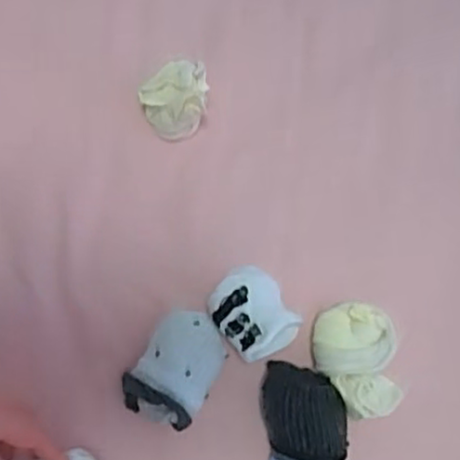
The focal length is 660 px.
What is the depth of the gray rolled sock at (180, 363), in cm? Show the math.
Endpoints: (205, 313), (150, 413)
Physical size ≈ 8.7 cm
Size in the image = √((205 − 150)² + (413 − 313)²) = 114 px
Distance = focal length × physical size ÷ size in the image = 660 × 8.7 ÷ 114 = 50.4 cm
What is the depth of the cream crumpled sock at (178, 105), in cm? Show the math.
Endpoints: (174, 60), (174, 141)
Physical size ≈ 7.1 cm
Size in the image = 141 − 60 = 81 px
Distance = focal length × physical size ÷ size in the image = 660 × 7.1 ÷ 81 = 57.9 cm
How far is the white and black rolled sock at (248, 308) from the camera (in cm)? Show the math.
Endpoints: (226, 275), (277, 353)
Physical size ≈ 7.2 cm
Size in the image = √((277 − 226)² + (353 − 275)²) = 93 px
Distance = focal length × physical size ÷ size in the image = 660 × 7.2 ÷ 93 = 51.1 cm
